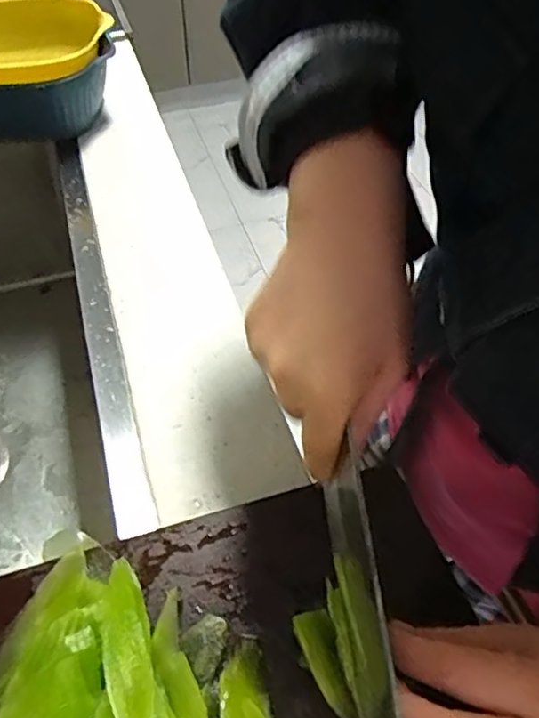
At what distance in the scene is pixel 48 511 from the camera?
59.3 cm

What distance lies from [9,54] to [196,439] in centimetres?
56.8

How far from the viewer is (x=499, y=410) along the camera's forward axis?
23.6cm

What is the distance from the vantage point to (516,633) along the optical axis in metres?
0.27

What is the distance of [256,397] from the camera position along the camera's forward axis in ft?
1.40

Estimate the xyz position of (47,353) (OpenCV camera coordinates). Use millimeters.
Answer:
(-258, -7, 703)

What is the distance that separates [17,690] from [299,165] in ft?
0.84

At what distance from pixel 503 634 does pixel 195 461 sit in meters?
0.20

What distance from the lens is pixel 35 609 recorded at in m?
0.30

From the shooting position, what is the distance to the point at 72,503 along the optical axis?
0.59m

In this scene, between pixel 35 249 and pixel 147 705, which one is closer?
pixel 147 705

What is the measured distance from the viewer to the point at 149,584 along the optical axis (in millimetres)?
319

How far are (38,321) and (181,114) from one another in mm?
1420

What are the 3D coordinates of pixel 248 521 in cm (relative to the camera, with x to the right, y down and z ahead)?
(-1.2, 8.9, 34.6)

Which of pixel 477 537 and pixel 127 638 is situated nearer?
pixel 127 638

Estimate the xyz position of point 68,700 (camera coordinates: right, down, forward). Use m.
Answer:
(-0.084, 0.141, 0.262)

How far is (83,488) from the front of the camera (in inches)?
23.34

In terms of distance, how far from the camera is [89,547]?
1.082 feet

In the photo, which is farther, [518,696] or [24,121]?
[24,121]

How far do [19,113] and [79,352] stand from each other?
0.881 feet

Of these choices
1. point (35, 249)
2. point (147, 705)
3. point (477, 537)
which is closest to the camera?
point (147, 705)

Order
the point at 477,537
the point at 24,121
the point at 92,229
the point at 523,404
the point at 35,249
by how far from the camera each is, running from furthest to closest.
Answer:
1. the point at 35,249
2. the point at 24,121
3. the point at 92,229
4. the point at 477,537
5. the point at 523,404

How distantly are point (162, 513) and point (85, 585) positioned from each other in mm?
82
